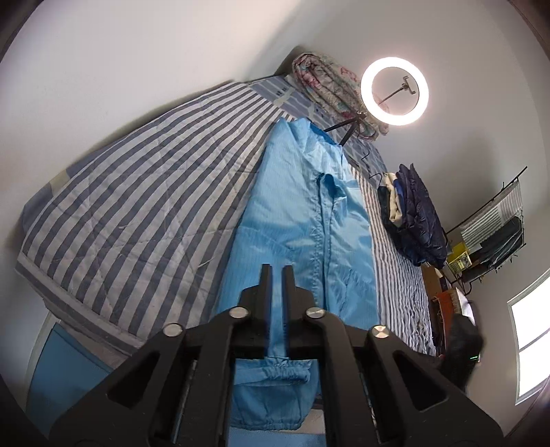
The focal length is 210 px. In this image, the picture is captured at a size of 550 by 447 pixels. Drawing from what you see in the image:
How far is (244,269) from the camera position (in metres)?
0.247

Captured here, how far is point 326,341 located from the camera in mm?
61

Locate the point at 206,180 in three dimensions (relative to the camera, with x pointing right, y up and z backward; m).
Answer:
(-0.105, 0.059, -0.311)

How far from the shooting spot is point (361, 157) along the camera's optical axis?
3.544 ft

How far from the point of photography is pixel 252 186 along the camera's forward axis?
36.6cm

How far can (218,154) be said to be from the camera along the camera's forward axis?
0.359 metres

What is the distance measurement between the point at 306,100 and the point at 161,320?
1.264 meters

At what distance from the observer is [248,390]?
0.545 ft

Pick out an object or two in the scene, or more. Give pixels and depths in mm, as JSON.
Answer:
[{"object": "blue garment", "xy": [303, 234], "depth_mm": 358}]

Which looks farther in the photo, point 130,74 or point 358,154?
point 358,154

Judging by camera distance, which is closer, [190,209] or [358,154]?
[190,209]

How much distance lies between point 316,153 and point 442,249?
0.568 metres

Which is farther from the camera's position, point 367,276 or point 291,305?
point 367,276

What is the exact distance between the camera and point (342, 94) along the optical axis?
1113 millimetres

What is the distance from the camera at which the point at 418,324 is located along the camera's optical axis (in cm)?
46.4

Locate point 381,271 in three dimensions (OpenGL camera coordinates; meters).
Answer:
(0.277, -0.135, -0.486)

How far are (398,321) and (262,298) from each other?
0.506 metres

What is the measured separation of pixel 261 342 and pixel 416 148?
215.6 cm
